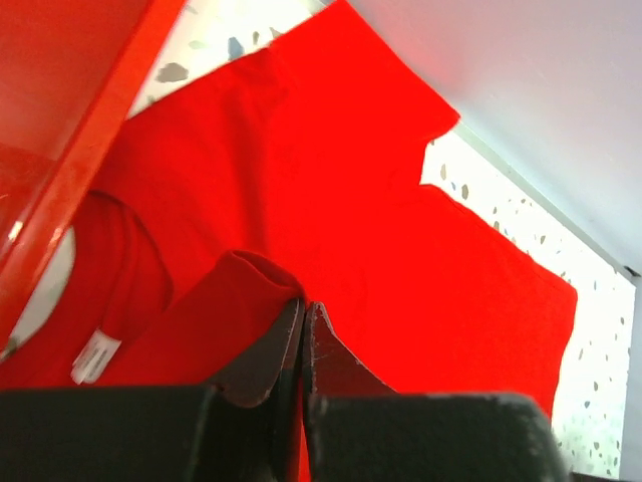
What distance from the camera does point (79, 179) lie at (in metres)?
0.165

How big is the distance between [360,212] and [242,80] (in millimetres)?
143

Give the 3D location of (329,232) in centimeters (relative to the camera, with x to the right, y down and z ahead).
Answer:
(0.2, -1.0, 32.4)

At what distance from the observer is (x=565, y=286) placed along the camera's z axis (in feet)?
1.834

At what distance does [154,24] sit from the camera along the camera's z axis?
0.184 metres

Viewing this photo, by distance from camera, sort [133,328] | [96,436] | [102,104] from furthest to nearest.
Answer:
[133,328], [102,104], [96,436]

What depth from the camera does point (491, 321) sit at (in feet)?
1.479

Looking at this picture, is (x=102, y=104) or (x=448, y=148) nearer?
(x=102, y=104)

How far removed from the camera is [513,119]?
1.428 ft

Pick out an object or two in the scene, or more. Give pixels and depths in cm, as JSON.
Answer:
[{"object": "tray", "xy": [80, 171], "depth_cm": 16.6}, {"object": "label", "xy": [95, 358], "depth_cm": 21.4}]

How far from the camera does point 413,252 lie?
1.250 ft

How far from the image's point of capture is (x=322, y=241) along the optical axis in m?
0.320

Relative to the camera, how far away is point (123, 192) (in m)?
0.236

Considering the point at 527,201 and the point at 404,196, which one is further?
the point at 527,201

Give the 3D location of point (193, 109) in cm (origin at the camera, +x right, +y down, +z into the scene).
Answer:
(-9.2, -9.2, 26.7)

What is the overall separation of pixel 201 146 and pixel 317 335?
0.673 feet

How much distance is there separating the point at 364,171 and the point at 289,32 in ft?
0.423

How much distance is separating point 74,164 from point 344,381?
0.154 meters
